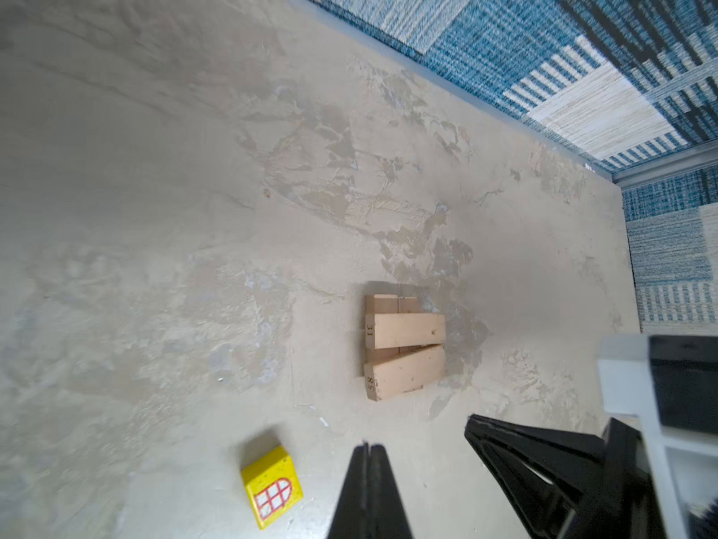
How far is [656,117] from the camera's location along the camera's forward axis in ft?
1.512

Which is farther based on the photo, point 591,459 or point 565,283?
point 565,283

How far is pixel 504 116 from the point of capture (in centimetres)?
42.8

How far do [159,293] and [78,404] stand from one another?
65 millimetres

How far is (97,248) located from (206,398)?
0.105 meters

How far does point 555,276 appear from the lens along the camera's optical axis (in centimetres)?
42.7

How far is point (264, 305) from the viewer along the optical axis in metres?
0.223

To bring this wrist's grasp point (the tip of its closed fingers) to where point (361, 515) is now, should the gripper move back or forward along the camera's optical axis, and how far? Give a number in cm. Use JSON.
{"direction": "back", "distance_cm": 2.9}

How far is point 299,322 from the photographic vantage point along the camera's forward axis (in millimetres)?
234

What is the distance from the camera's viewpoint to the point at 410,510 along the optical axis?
263mm

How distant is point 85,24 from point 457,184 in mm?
328

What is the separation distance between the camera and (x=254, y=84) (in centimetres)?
23.8

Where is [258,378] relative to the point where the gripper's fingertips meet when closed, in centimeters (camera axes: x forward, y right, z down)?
(12.0, -7.2, 2.3)

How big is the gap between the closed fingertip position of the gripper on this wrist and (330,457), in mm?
165

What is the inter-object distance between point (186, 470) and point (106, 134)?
0.647ft

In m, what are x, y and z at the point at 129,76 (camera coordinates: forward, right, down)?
(0.198, -0.149, -0.117)

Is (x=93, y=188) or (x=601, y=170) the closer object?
(x=93, y=188)

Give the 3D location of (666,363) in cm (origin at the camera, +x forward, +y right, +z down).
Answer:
(12.6, 13.3, 3.8)

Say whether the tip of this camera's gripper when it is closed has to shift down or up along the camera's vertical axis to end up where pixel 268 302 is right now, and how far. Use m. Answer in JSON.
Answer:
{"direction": "up", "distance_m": 0.026}

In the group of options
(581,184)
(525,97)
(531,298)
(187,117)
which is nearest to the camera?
(187,117)

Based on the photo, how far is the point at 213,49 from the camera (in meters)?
0.226

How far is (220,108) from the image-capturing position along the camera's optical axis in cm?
22.3

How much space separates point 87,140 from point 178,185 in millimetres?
50

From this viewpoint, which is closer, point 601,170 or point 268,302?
point 268,302

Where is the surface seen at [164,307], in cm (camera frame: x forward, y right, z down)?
(19.4, -12.1, 2.2)

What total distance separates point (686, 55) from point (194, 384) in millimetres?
624

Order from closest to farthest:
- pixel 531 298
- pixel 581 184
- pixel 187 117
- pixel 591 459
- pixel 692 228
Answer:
pixel 591 459
pixel 187 117
pixel 531 298
pixel 581 184
pixel 692 228
